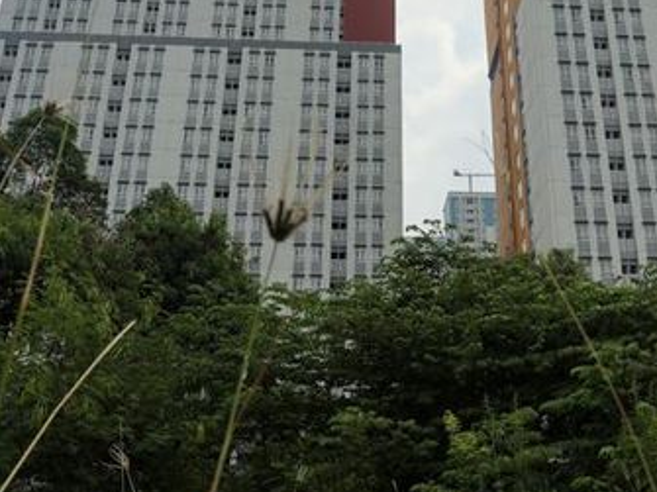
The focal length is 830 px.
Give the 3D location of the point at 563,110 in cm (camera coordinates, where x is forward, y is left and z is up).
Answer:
(5381, -1590, 912)

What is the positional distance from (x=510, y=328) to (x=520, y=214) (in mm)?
48735

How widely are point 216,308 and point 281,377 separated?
60.5 inches

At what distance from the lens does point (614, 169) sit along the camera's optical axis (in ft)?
170

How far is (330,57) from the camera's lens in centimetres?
6712

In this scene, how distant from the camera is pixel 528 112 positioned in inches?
2234

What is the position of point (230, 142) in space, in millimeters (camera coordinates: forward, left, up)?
(63190, 7045, 7857)

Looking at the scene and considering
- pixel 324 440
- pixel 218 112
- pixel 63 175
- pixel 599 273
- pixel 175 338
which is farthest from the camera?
pixel 218 112

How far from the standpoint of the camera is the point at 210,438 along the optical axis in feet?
27.7

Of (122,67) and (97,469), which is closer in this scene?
(97,469)

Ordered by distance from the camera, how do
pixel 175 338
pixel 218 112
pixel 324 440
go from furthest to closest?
pixel 218 112 → pixel 175 338 → pixel 324 440

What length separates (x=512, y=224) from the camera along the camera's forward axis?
58.2 metres

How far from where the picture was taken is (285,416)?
912 cm

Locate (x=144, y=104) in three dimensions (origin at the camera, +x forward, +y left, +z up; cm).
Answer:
(6474, 1361, 1080)

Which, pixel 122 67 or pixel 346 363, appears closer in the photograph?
pixel 346 363

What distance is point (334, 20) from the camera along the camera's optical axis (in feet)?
232

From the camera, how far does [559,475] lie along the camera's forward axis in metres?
7.51

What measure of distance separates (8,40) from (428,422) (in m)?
65.0

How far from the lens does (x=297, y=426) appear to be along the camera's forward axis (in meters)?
9.26

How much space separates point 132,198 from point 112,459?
5488 centimetres

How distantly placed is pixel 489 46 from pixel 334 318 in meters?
68.8

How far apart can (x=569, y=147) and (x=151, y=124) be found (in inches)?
1223

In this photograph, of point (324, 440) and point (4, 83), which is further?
point (4, 83)
